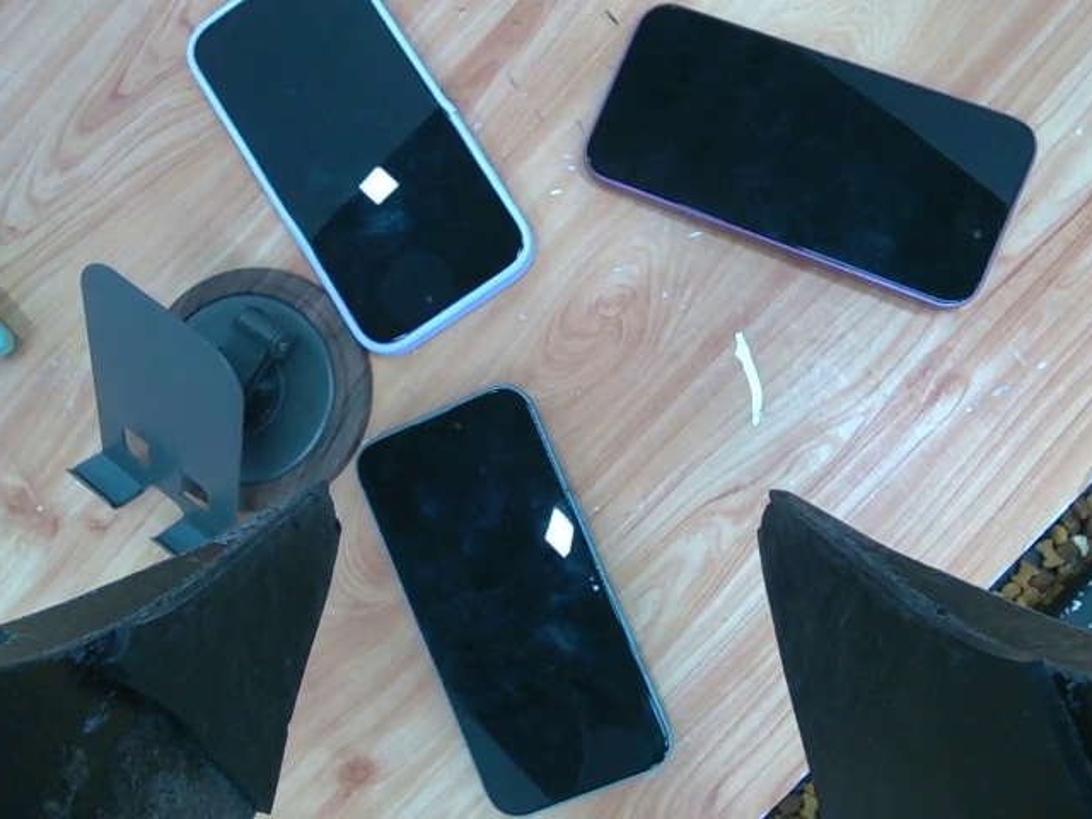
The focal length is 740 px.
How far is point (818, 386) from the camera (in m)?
0.264
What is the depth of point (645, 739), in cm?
25.8
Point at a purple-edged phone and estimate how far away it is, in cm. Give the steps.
Pixel: (809, 152)
Edge pixels: (615, 78), (1005, 222)
Apparent span = √((1005 − 615)² + (222 − 78)²) = 416 px
Real span ≈ 14.5 cm
Distance from the camera = focal length × real span ÷ apparent span = 740 × 14.5 ÷ 416 = 25.8 cm
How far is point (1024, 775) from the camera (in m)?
0.068
